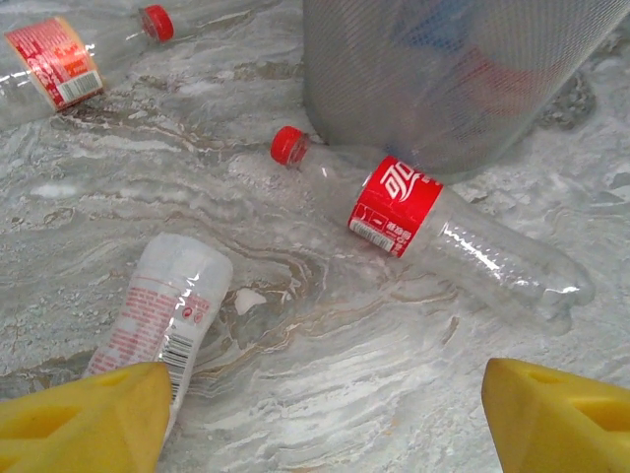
Turn the picture upside down. Is the crushed white-labelled bottle at x=167, y=304 now to the right or left of the red-labelled bottle at x=394, y=202?
Answer: right
Looking from the camera, where would a wedge on the crushed white-labelled bottle at x=167, y=304 stop it from drifting sideways into the red-labelled bottle at x=394, y=202, left or right?
Answer: right
If paint floods the photo upward from the bottom, does the crushed white-labelled bottle at x=167, y=304 stay clear of it longer than the red-labelled bottle at x=394, y=202?
Answer: no
Scanning the photo from top to bottom, which of the red-labelled bottle at x=394, y=202 or the crushed white-labelled bottle at x=167, y=304 would you reach last?
Answer: the crushed white-labelled bottle
